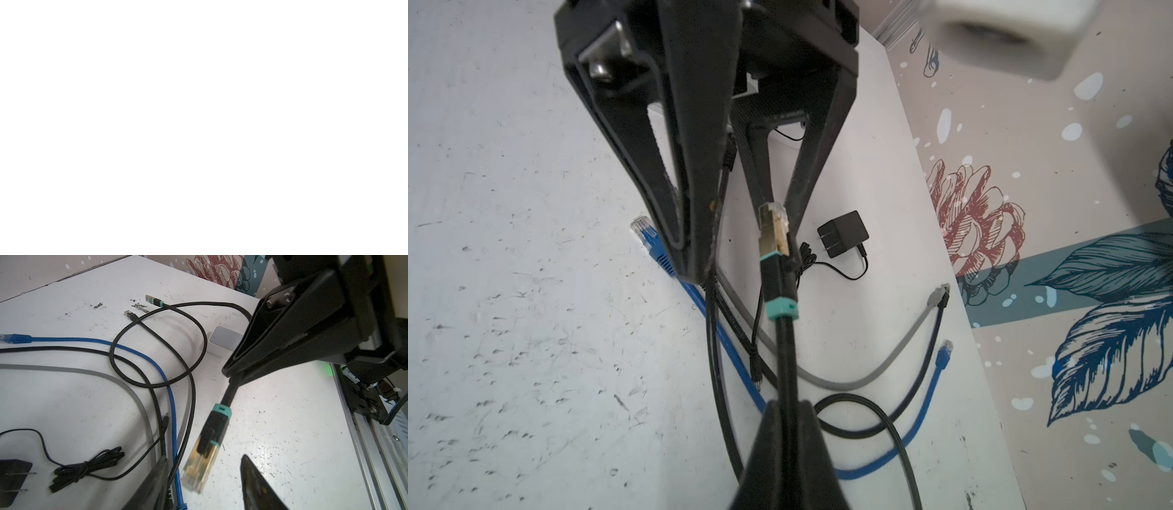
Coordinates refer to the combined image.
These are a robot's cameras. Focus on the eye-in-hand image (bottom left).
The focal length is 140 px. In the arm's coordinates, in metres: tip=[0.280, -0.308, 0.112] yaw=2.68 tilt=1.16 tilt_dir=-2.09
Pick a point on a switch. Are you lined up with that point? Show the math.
Switch: at (223, 340)
Where the gripper would land, going straight down: (201, 462)
Error right in the image ≈ 0.056 m
Error up in the image ≈ 0.230 m
Image right, in the arm's axes = (cos(yaw), sin(yaw)) = (cos(2.68), sin(2.68)) = (-0.895, 0.445)
Image up, in the arm's axes = (-sin(yaw), cos(yaw)) = (-0.445, -0.895)
Move = error right × image right + error up × image up = 0.056 × (-0.895, 0.445) + 0.230 × (-0.445, -0.895) = (-0.152, -0.181) m
Goal = tip + move = (0.280, -0.308) + (-0.152, -0.181) = (0.128, -0.489) m
Distance to move = √((-0.152)² + (-0.181)²) = 0.236 m
Lined up (within 0.02 m)? 0.236 ≥ 0.02, so no
